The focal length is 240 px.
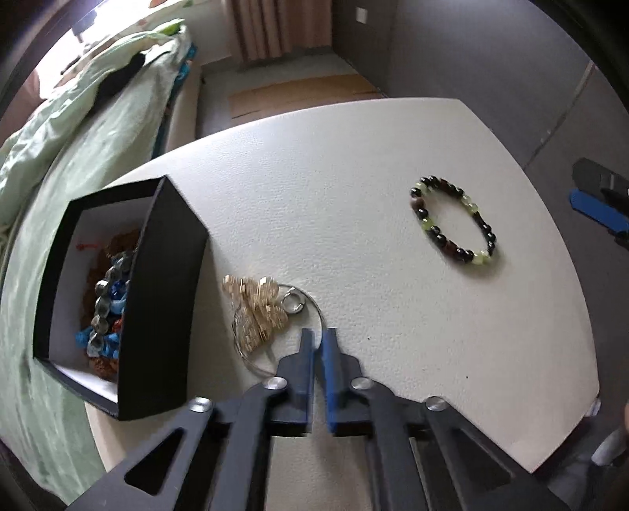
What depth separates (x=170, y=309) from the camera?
0.108 metres

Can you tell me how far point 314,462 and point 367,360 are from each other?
0.216ft

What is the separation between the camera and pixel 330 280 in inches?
5.41

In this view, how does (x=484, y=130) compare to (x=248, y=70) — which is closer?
(x=484, y=130)

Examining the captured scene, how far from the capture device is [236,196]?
0.521ft

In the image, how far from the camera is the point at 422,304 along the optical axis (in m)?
0.130

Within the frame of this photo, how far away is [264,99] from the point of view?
34.70 inches

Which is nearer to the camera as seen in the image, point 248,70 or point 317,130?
point 317,130

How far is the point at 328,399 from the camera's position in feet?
0.242

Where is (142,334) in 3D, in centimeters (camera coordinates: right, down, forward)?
(-7.6, 2.7, 8.3)

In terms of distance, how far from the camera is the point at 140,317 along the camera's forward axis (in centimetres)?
8.3

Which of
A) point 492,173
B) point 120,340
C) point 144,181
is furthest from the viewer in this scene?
point 492,173

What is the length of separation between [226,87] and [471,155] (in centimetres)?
134.6

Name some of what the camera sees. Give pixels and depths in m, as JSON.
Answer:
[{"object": "white table", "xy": [354, 157], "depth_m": 0.167}]

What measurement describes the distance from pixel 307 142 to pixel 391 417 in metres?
0.189

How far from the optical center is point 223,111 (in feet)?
2.859

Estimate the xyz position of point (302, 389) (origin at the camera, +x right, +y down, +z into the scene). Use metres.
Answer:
(-0.005, 0.041, 0.078)

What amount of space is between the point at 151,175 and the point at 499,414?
1.089ft
